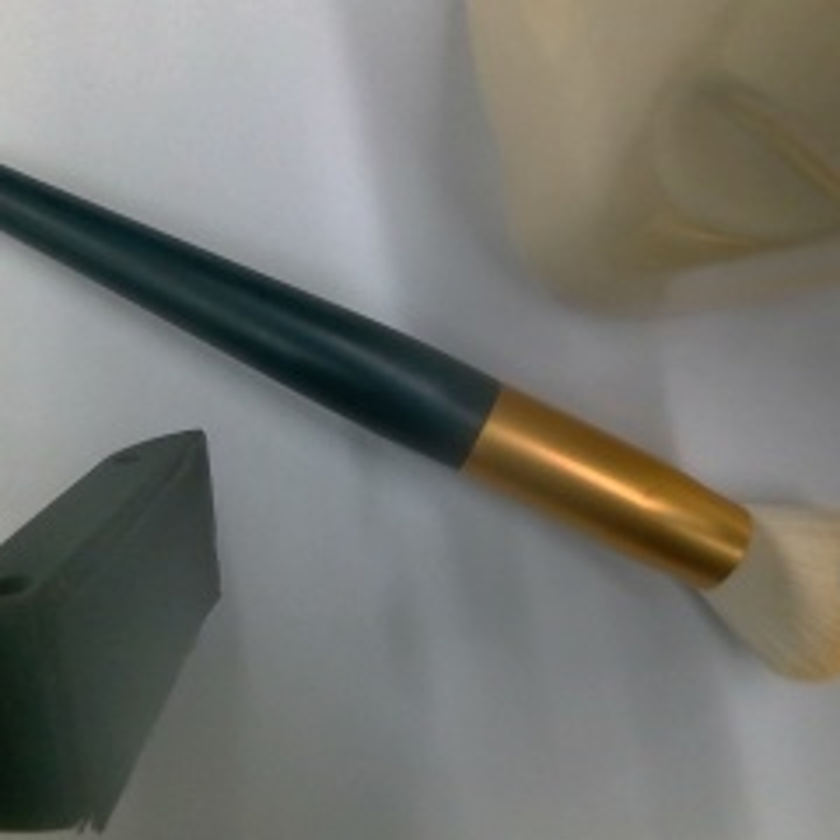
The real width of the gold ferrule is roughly 0.015 m.
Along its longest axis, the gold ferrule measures 0.045 m.
